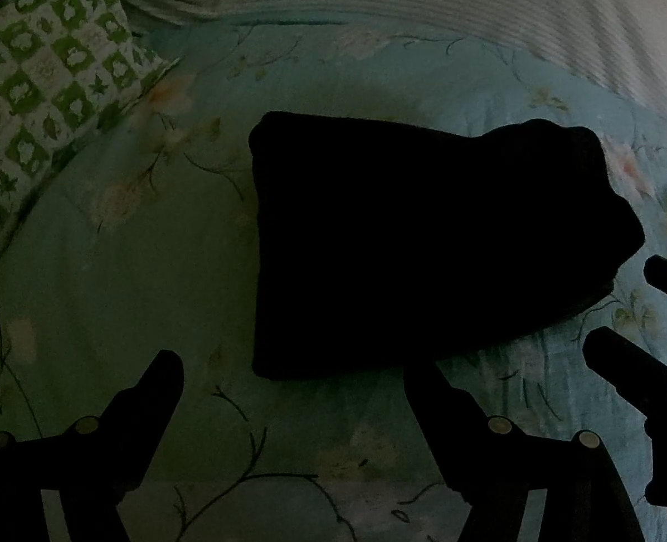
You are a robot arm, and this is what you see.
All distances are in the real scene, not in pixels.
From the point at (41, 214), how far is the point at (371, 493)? 13.6 inches.
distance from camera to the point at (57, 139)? 9.8 inches.
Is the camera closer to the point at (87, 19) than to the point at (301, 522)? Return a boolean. False
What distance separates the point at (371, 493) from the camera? 6.1 inches.
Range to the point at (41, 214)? 9.1 inches.
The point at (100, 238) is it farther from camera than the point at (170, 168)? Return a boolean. False
